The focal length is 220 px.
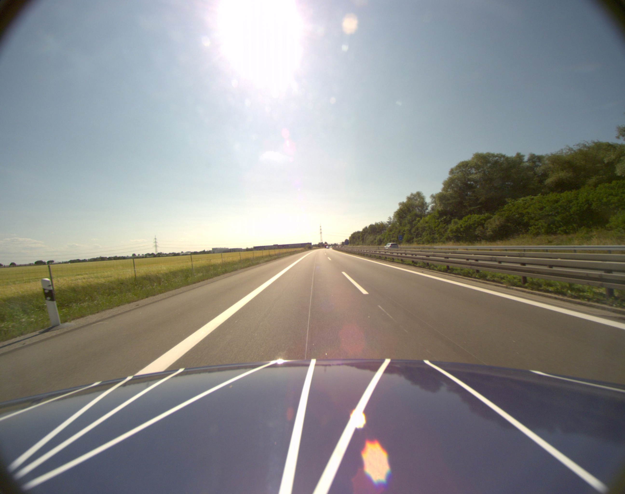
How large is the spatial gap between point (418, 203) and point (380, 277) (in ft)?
250

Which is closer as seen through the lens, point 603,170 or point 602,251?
point 602,251

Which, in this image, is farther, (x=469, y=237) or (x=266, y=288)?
(x=469, y=237)

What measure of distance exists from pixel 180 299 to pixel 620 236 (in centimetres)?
3221

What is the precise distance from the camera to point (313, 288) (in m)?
8.76

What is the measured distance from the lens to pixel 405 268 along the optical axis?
14316 millimetres

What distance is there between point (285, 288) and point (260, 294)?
1374mm

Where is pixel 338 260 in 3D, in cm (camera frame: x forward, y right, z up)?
(2377, 268, -118)

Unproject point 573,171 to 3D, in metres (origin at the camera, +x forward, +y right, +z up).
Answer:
(40.24, 47.62, 14.29)

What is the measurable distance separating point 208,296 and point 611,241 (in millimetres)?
30040

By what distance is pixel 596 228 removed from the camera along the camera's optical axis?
825 inches

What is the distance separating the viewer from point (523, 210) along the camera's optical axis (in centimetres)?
2922

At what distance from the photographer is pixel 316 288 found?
8.69m

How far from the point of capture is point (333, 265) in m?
17.6

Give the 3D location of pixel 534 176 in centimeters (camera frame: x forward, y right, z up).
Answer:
(4227, 4256, 1408)

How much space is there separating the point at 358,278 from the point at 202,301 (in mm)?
6770

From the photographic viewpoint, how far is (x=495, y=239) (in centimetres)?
3132

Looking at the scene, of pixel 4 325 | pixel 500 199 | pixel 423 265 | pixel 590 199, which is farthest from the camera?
pixel 500 199

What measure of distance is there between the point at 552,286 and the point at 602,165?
6450cm

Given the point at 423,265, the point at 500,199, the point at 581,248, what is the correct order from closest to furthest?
the point at 423,265, the point at 581,248, the point at 500,199

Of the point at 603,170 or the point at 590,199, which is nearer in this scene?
the point at 590,199

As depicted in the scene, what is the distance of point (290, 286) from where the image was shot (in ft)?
30.5

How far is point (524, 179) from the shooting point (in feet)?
145
